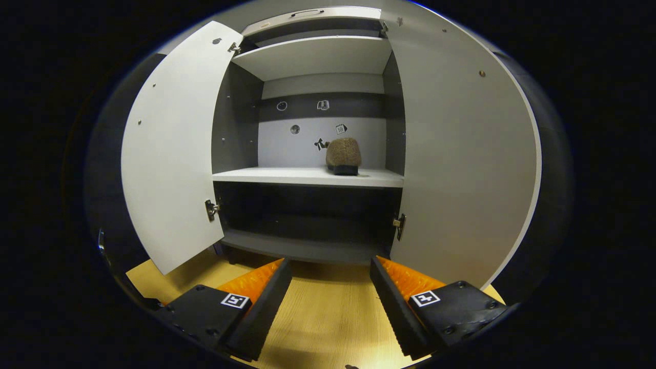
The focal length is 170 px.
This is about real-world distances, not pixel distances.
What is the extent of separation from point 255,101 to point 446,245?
73.8 centimetres

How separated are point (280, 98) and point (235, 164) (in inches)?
13.59

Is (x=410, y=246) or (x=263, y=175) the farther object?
(x=263, y=175)

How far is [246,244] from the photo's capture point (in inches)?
14.23

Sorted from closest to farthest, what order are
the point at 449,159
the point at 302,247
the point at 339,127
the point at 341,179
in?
the point at 449,159
the point at 341,179
the point at 302,247
the point at 339,127

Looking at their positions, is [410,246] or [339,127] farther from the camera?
[339,127]

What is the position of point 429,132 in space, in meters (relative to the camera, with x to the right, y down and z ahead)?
(0.144, -0.092, 0.192)

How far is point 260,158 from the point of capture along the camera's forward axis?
1.981ft

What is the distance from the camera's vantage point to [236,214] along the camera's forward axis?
1.519ft

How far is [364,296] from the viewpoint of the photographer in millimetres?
322

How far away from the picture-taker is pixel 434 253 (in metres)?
0.16

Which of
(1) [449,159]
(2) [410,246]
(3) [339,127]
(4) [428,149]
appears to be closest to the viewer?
(1) [449,159]

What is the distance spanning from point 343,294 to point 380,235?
21.3cm

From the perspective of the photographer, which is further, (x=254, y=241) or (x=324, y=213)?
(x=324, y=213)

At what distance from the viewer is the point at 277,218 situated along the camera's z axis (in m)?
0.54

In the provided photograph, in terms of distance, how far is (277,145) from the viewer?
1.915 feet

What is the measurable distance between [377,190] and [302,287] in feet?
1.43

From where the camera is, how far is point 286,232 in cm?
44.6

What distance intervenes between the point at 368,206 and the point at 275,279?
52.0 cm

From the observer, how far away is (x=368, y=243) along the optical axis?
393 millimetres

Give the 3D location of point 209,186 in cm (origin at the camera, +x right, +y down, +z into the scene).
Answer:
(-31.1, -0.7, 34.0)

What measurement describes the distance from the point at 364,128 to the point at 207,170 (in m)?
0.51

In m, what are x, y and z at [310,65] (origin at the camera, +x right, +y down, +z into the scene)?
(-0.069, -0.516, 0.434)
